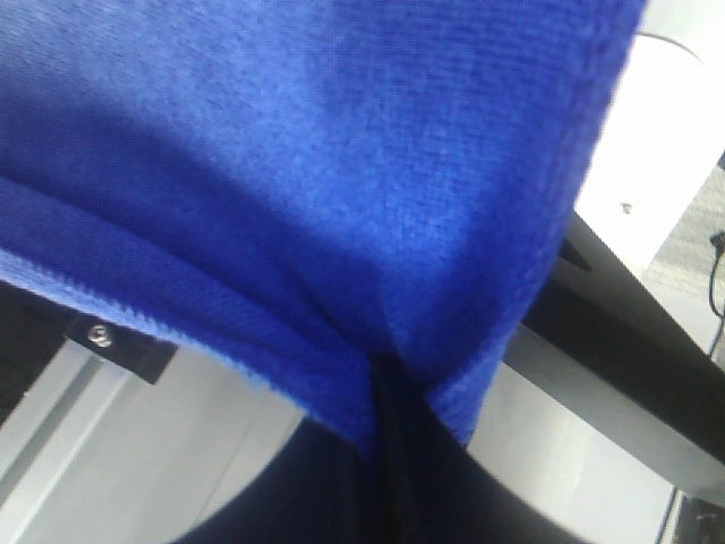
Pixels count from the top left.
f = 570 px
Measured from the camera, the spot at (639, 350) is 229 millimetres away.
Seen from the camera, the spot at (631, 142) lies at a depth of 377 millimetres.
Taking depth into account, the spot at (688, 476) and the spot at (631, 142) are 228 millimetres apart.
The nearer to the camera, of the spot at (672, 103) and the spot at (707, 371), is the spot at (707, 371).
From the lens, the spot at (715, 417) is about 208 millimetres away.
